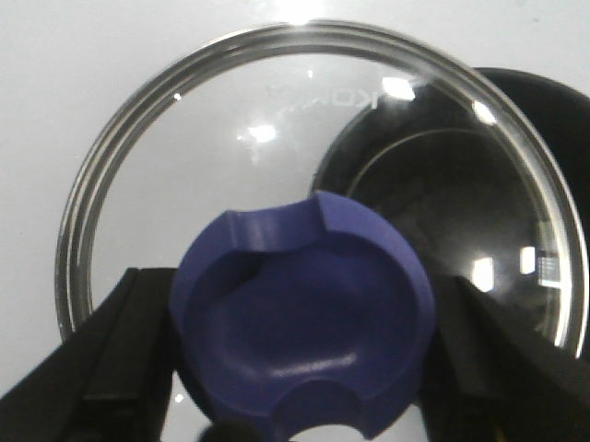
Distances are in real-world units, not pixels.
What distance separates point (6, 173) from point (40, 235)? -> Around 2.3 inches.
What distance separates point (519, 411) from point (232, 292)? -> Around 2.1 inches.
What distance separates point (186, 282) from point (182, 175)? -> Around 9.8 inches.
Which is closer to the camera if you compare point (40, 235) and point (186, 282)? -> Point (186, 282).
